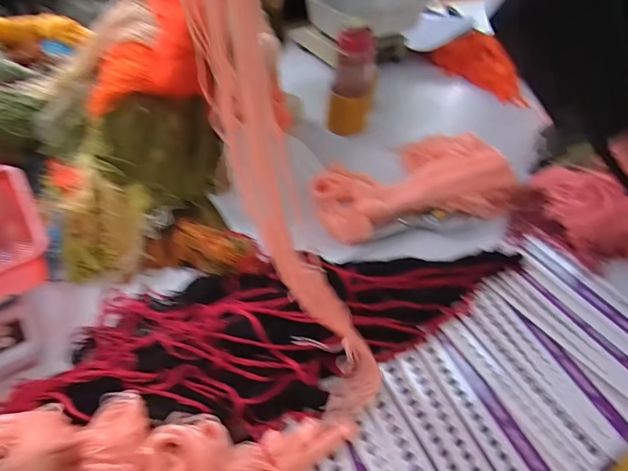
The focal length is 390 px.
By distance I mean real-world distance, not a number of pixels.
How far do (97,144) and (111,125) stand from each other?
3.3 centimetres

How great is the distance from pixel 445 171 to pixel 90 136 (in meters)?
0.55

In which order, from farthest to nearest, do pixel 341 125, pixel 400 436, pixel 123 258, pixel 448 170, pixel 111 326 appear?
pixel 341 125
pixel 448 170
pixel 123 258
pixel 111 326
pixel 400 436

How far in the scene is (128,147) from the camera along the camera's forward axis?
21.15 inches

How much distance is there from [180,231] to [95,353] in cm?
18.7

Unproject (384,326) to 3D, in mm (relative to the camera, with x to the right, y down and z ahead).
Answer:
(86, 112, 478)

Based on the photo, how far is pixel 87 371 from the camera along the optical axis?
0.40 meters

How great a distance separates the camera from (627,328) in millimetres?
524

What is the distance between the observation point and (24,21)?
75.0 cm

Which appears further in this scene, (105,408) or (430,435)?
(430,435)

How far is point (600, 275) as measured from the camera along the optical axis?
22.39 inches

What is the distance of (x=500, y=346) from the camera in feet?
1.59

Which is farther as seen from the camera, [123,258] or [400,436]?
[123,258]

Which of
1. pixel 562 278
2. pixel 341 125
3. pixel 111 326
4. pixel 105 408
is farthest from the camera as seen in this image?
pixel 341 125

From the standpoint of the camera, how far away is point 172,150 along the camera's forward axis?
55.3 cm

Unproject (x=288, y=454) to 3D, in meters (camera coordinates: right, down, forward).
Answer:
(-0.025, 0.212, 0.374)

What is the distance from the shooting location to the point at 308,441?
0.39 metres

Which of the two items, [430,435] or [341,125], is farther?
[341,125]

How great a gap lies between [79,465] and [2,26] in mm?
865

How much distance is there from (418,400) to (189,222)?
374mm

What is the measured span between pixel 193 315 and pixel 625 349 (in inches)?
20.90

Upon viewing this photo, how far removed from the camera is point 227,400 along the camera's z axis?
39.3 cm

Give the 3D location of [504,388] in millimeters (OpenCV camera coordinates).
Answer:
(216, 174, 449)
